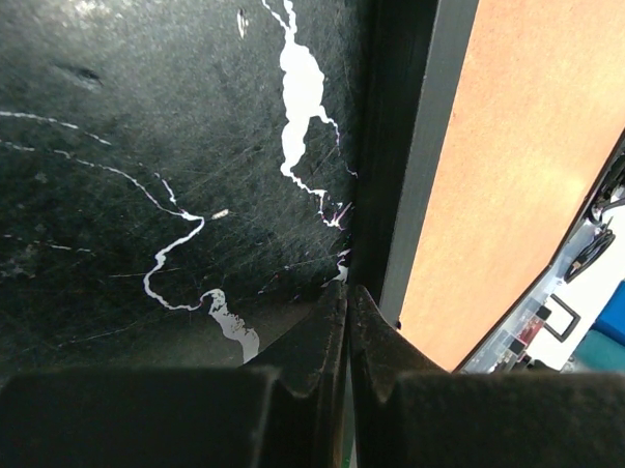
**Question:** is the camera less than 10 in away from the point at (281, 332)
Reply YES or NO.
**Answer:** YES

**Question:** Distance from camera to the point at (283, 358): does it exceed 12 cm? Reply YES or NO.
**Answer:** NO

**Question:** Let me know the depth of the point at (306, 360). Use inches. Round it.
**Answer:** 3

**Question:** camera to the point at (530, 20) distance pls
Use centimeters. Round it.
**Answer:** 13

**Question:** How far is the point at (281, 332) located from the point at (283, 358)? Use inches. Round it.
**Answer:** 2

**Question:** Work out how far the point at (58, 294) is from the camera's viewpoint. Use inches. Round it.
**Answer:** 3

